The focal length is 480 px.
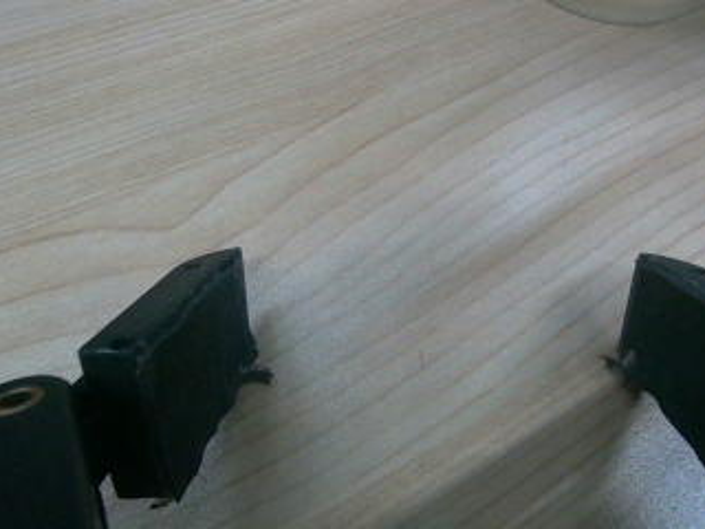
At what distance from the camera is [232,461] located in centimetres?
9.4

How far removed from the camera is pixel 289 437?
95 millimetres

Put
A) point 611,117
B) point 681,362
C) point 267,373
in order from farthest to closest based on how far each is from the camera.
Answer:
point 611,117 → point 267,373 → point 681,362

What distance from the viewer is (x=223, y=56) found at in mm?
146

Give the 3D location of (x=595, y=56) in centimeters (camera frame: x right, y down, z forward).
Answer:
(7.3, -6.2, 13.7)

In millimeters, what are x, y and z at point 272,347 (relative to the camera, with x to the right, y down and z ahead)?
(-17, 18, 104)

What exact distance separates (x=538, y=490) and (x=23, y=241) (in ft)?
0.42

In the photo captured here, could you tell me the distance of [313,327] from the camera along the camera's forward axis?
105 mm

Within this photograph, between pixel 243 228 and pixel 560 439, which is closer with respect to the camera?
pixel 560 439

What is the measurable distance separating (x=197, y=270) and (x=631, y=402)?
8.7 cm

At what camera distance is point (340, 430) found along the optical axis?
0.10 m

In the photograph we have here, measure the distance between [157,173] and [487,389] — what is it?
9.7cm

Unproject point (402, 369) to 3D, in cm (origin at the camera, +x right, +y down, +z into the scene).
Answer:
(1.0, 2.2, 9.9)

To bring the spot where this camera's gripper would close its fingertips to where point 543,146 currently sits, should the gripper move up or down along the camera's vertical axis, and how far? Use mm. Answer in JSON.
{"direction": "up", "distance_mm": 39}

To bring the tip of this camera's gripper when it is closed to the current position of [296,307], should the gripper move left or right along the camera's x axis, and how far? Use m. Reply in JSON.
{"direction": "left", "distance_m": 0.031}

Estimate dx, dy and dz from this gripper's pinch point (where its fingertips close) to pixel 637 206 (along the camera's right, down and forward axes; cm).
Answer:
(5.2, -2.2, 0.0)

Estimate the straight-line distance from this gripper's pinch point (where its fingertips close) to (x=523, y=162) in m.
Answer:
0.04

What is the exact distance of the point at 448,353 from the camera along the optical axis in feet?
0.33

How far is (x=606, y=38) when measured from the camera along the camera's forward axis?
5.51 inches

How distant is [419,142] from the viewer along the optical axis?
126 millimetres

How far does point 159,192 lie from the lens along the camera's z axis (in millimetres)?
125

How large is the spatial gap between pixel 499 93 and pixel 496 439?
0.09 m

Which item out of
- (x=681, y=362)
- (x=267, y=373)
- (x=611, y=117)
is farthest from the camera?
(x=611, y=117)

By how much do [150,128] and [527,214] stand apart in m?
0.10

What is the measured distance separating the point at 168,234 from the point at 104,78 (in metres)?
0.06

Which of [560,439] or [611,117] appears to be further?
[611,117]
